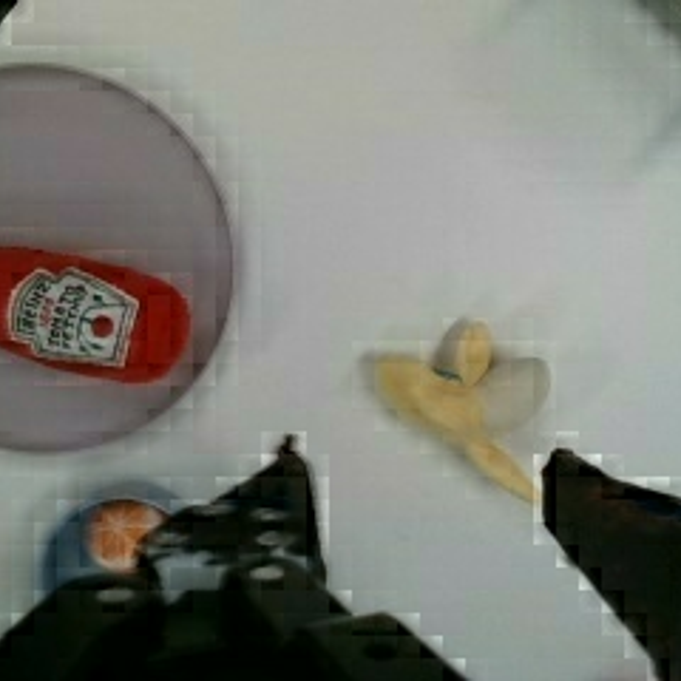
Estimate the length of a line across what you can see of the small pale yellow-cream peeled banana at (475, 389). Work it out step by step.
Real span ≈ 6.8 cm
Edge pixels: (441, 440), (499, 356)
Span in the image = √((499 − 441)² + (440 − 356)²) = 102 px
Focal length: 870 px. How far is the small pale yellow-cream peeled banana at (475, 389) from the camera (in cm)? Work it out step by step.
Distance = focal length × real span ÷ span in the image = 870 × 6.8 ÷ 102 = 58.0 cm
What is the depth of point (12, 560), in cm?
57.0
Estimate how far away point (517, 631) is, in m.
0.577
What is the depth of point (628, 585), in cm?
14.6
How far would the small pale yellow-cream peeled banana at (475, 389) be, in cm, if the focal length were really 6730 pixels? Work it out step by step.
Distance = focal length × real span ÷ span in the image = 6730 × 6.8 ÷ 102 = 448.7 cm
